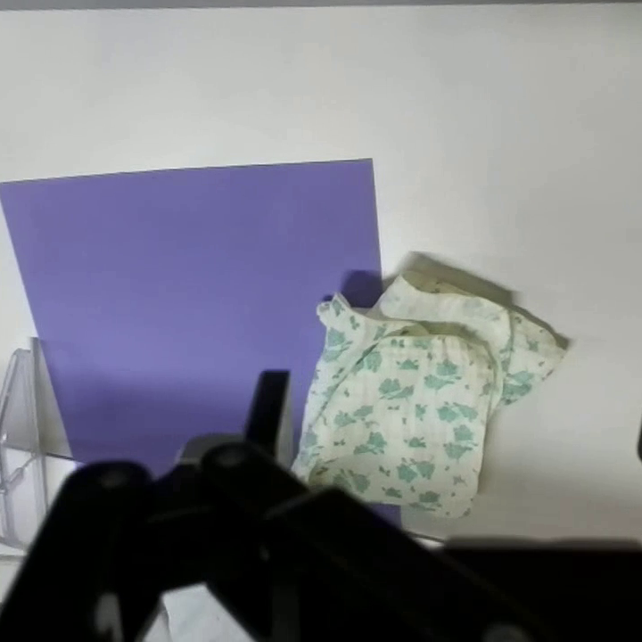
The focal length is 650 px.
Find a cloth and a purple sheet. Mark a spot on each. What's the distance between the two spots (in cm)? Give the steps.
Cloth: pixel (440, 358), depth ≈ 41.9 cm
Purple sheet: pixel (184, 261), depth ≈ 45.2 cm
Offset in the image plane ≈ 18.5 cm
Depth offset = 45.2 - 41.9 = 3.3 cm
Straight-line distance = sqrt(offset in the image plane^2 + depth offset^2) = sqrt(18.5^2 + 3.3^2) = 18.8 cm
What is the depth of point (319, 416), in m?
0.442
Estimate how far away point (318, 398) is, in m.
0.449
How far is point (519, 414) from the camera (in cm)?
46.3
